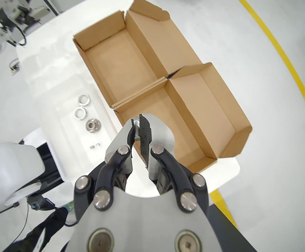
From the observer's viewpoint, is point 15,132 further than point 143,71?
Yes

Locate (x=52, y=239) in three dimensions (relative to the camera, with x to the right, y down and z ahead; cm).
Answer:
(-94.4, 120.2, 106.5)

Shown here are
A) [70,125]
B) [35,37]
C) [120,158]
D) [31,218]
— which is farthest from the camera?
[31,218]

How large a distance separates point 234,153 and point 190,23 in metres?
1.450

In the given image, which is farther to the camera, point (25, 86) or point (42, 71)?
point (25, 86)

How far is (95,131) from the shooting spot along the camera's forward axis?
0.435 metres

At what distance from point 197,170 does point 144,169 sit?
0.187 m

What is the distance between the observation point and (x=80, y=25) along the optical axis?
0.491 meters

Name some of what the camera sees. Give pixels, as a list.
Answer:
- short threaded bolt (136, 129)

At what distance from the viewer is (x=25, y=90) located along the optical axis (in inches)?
45.93

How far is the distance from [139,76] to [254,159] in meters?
1.358

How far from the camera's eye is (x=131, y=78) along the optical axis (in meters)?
0.455

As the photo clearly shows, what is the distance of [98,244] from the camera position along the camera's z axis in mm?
43

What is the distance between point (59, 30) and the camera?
49.4 centimetres

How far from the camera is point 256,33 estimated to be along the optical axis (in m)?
1.113

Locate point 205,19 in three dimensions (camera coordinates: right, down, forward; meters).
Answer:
(0.662, -1.127, 1.164)

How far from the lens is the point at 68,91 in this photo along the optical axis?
46.2cm

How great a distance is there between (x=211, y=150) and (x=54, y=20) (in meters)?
0.865
